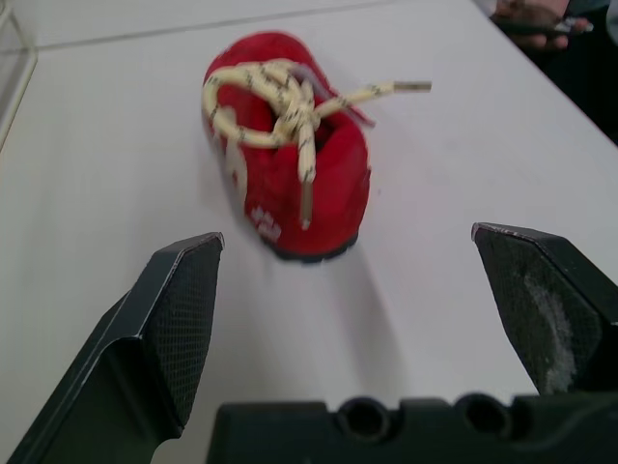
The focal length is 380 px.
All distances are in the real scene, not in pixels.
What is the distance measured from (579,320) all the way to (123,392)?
77mm

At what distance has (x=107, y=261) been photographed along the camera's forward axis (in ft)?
0.564

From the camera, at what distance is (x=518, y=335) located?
0.080 m

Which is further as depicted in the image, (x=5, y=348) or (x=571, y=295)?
(x=5, y=348)

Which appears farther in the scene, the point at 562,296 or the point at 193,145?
the point at 193,145

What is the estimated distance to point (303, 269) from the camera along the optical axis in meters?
0.175

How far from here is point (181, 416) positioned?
0.068m

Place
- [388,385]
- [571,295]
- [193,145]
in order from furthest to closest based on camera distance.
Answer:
[193,145], [388,385], [571,295]

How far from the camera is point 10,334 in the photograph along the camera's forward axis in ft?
0.503

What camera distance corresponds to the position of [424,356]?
6.10 inches

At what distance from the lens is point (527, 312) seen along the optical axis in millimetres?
76

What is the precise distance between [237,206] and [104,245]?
6.5 cm

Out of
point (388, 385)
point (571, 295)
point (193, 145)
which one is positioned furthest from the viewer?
point (193, 145)

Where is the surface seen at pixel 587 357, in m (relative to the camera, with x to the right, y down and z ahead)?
(0.046, 0.021, 0.061)

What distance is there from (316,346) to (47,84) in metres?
0.242

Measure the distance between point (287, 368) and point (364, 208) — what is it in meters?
0.081

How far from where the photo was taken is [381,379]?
0.150 meters

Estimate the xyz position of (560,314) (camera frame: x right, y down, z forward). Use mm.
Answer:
(46, 15, 67)

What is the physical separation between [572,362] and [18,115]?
289mm

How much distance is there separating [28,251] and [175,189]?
0.238ft

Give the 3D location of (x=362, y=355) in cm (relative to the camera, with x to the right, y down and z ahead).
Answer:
(2.3, 5.2, 15.5)

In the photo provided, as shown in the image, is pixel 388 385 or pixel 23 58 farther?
pixel 23 58

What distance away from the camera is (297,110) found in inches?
5.54
